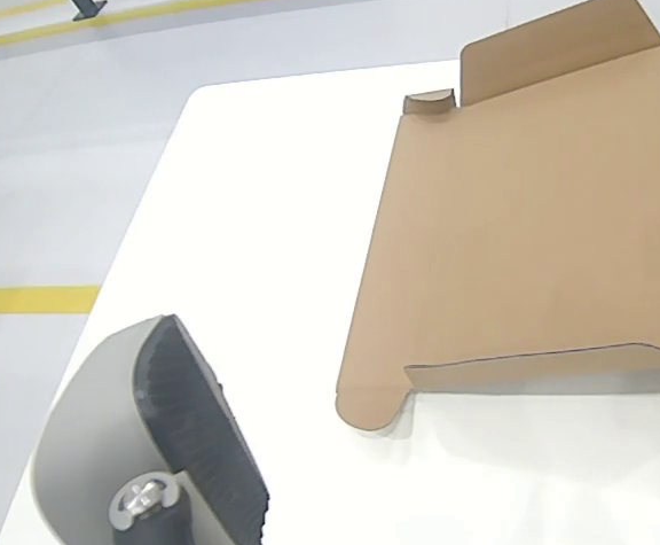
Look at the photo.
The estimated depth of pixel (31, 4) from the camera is 3.263 meters.
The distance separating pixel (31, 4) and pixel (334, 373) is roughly 3.492 meters.
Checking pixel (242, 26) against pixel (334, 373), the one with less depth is pixel (334, 373).
